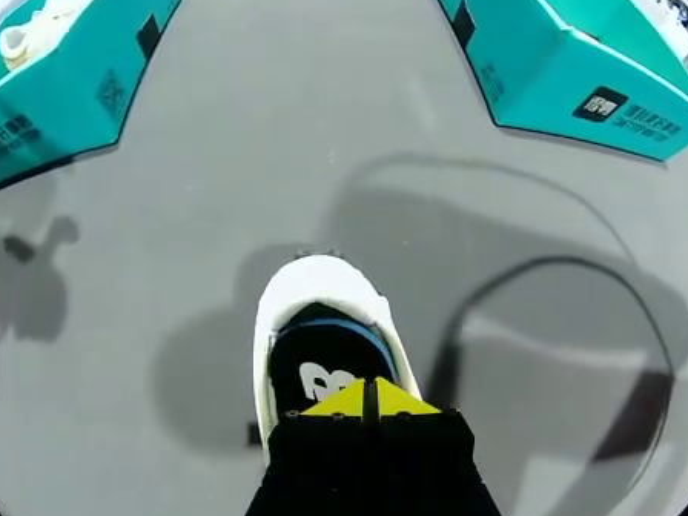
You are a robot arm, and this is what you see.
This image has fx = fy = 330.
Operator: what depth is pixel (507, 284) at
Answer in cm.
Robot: 25.0 cm
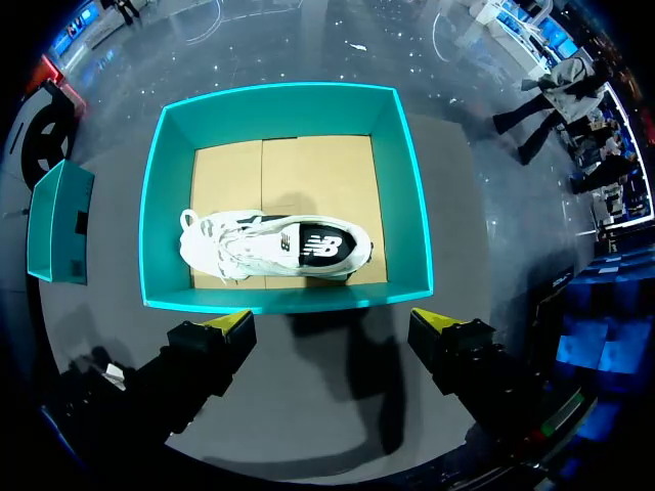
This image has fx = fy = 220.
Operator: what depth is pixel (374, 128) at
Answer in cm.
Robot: 36.6 cm
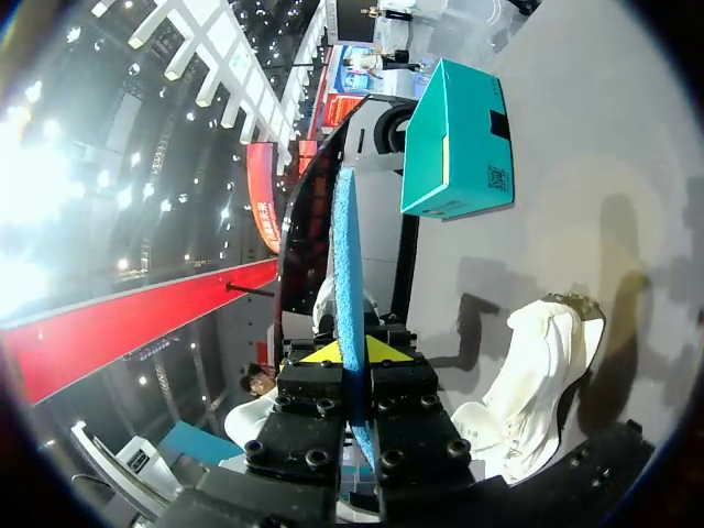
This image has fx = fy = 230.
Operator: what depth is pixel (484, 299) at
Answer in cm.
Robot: 42.1 cm
